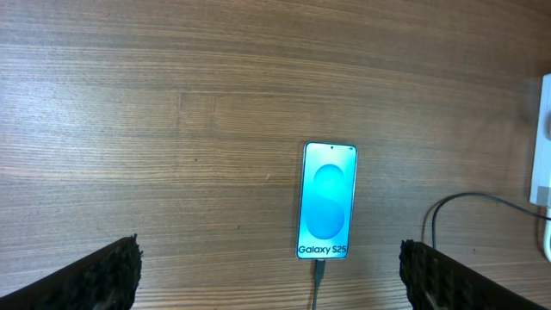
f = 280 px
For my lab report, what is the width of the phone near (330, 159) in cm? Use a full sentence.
The phone near (330, 159) has a width of 6.8 centimetres.

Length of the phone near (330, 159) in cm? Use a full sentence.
The overall length of the phone near (330, 159) works out to 14.5 centimetres.

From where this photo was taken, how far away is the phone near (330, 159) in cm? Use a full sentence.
The estimated depth of the phone near (330, 159) from the camera is 34.7 centimetres.

